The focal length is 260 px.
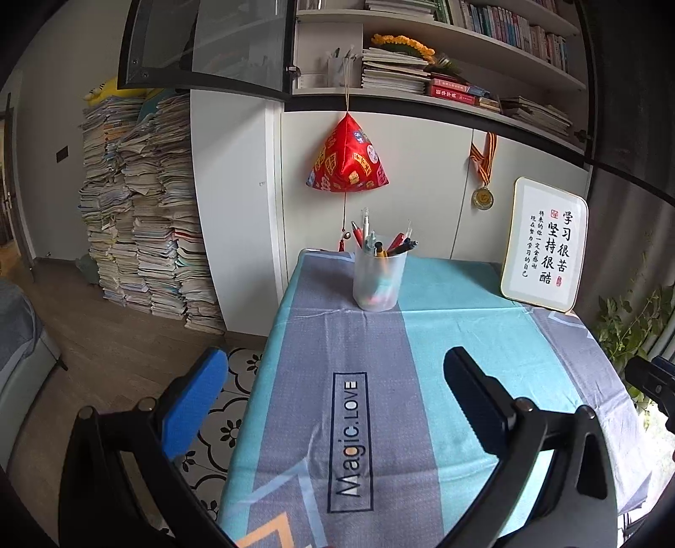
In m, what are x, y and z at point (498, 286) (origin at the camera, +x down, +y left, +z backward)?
(0.022, -0.324, -0.453)

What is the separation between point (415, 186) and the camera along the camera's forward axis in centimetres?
66.1

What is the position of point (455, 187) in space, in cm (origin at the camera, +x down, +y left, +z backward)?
(-24.8, -32.8, -64.9)

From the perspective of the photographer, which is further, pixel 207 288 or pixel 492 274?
pixel 207 288

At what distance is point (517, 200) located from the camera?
1.291 feet

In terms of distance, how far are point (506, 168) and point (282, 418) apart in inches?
31.57

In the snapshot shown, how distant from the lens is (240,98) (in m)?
0.501

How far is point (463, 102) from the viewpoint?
0.534m

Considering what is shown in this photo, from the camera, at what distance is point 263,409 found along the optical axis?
0.773 ft

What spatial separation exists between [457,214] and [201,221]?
0.764 meters

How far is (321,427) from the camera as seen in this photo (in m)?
0.224

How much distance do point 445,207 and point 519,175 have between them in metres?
0.273

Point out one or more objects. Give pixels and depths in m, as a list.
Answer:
- red hanging ornament (346, 160): 0.497 m
- translucent plastic cup (378, 278): 0.359 m

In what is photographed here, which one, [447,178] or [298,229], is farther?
[298,229]

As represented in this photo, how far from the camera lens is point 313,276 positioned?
1.514 feet

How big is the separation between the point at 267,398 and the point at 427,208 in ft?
2.100

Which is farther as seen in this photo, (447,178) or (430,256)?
(430,256)

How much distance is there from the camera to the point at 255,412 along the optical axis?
0.759 feet
